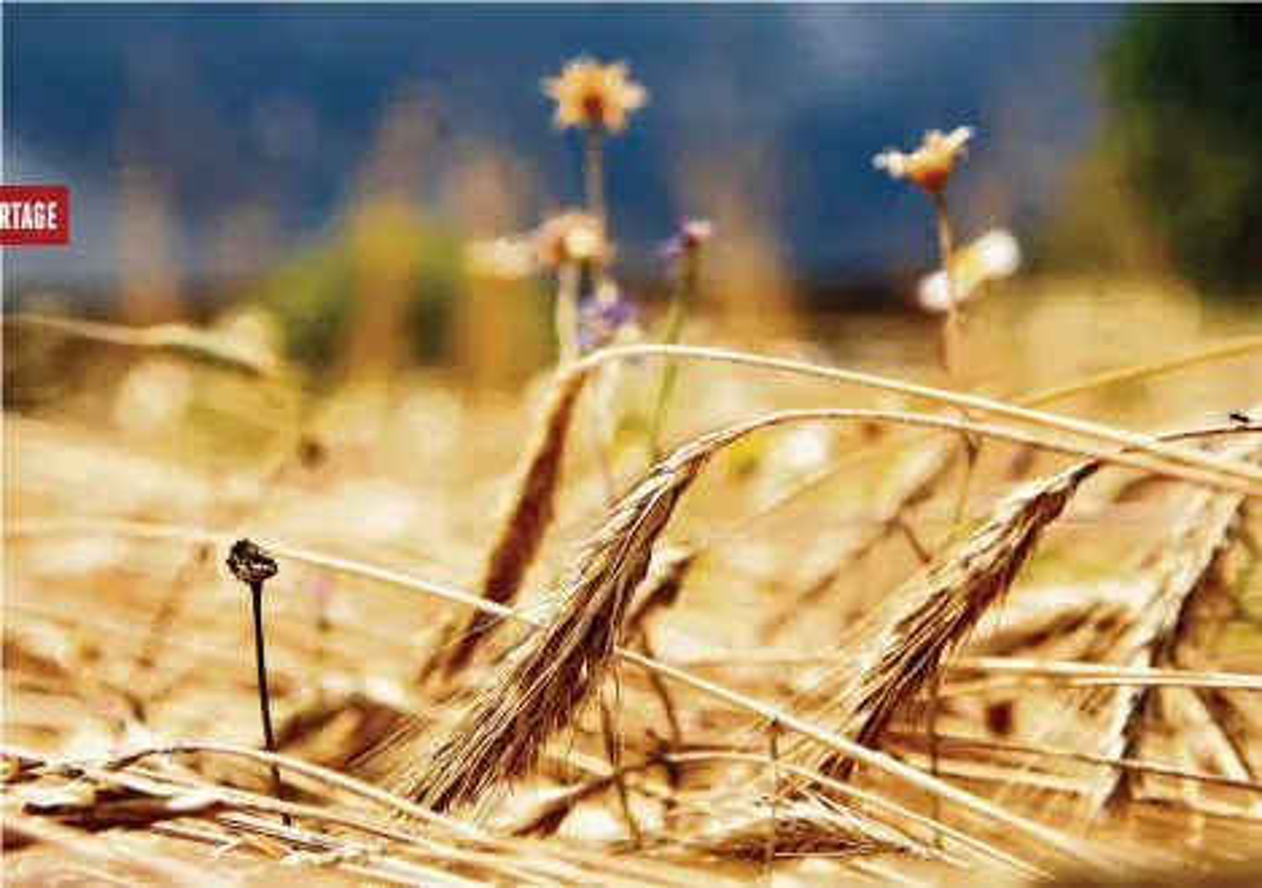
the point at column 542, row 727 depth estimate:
0.431 m
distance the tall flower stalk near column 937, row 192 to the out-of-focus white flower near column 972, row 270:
0.087 m
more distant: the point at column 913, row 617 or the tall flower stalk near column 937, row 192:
The tall flower stalk near column 937, row 192
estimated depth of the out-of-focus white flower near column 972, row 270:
0.618 m
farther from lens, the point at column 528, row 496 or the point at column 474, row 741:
The point at column 528, row 496
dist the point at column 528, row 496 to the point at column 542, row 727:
0.087 m
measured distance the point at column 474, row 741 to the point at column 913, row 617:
0.106 m
